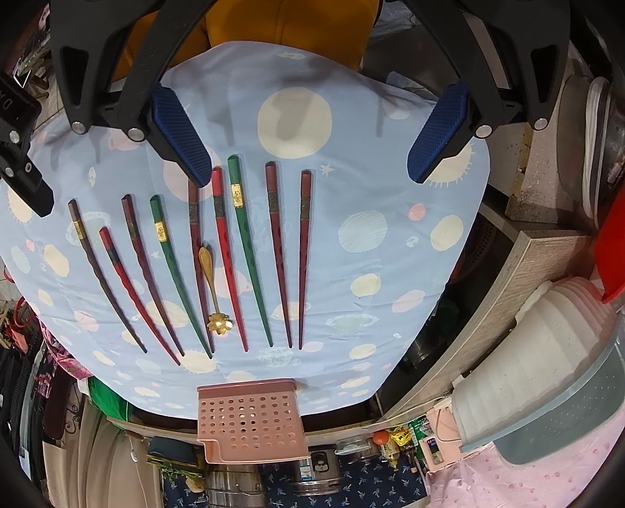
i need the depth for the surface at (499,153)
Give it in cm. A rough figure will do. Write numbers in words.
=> twenty-five centimetres
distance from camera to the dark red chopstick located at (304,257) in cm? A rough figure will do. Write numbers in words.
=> twenty-two centimetres
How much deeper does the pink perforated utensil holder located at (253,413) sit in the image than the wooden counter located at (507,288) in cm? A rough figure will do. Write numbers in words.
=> eleven centimetres
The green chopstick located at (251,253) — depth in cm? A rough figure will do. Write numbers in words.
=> twenty-one centimetres
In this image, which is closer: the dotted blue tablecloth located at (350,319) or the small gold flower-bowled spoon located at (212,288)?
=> the small gold flower-bowled spoon
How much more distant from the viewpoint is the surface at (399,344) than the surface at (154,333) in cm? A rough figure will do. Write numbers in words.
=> thirteen centimetres
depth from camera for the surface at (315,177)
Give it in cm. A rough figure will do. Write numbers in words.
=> eighteen centimetres
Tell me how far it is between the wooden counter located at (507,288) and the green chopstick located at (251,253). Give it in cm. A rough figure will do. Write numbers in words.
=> thirty centimetres
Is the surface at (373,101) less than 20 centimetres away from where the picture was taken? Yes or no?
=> yes
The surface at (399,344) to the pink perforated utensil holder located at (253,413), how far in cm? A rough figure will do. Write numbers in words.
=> twenty-seven centimetres
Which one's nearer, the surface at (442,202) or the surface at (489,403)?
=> the surface at (442,202)
